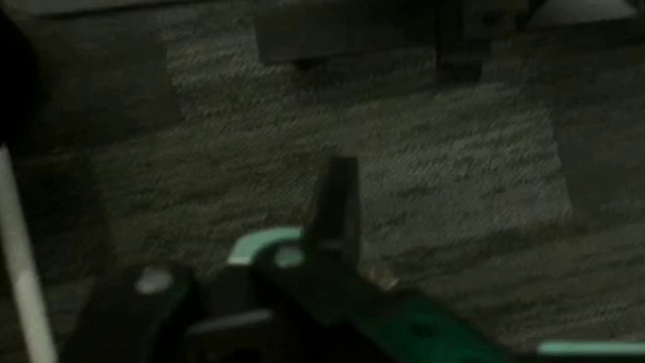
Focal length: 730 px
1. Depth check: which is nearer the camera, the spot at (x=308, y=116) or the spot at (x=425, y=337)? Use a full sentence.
Checking the spot at (x=308, y=116) against the spot at (x=425, y=337), the one with less depth is the spot at (x=425, y=337).
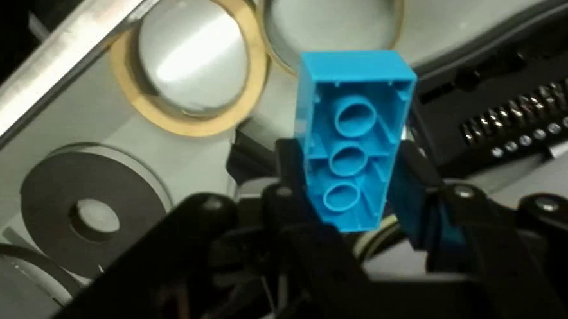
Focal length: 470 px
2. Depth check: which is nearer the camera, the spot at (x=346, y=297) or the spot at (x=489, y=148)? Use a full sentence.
Checking the spot at (x=346, y=297) against the spot at (x=489, y=148), the one with less depth is the spot at (x=346, y=297).
